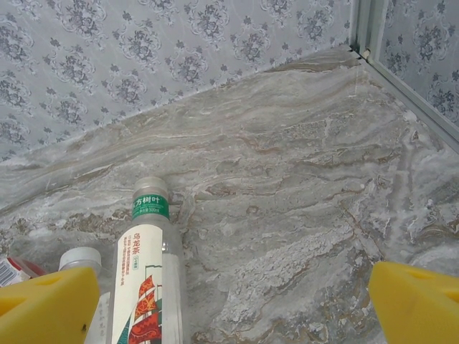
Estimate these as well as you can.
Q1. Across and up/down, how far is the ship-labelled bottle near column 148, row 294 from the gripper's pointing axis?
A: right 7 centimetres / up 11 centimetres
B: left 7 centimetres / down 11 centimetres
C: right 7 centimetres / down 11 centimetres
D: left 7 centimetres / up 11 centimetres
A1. B

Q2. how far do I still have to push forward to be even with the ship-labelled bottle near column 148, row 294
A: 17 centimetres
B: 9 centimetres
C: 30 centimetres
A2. B

